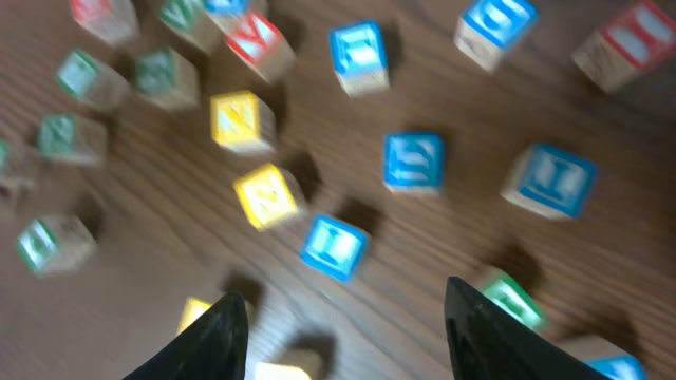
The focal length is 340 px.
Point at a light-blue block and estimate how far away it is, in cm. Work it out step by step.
Position in the image: (336, 242)
Edges: (308, 234), (359, 260)
Size in the image = √((359 - 308)² + (260 - 234)²) = 57 px
True size ≈ 3.3 cm
Distance = focal length × true size / size in the image = 340 × 3.3 / 57 = 19.7 cm
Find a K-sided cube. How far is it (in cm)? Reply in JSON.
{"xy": [550, 179], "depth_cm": 18.0}
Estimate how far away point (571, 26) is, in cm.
21.5
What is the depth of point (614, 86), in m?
0.200
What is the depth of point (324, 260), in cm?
19.9
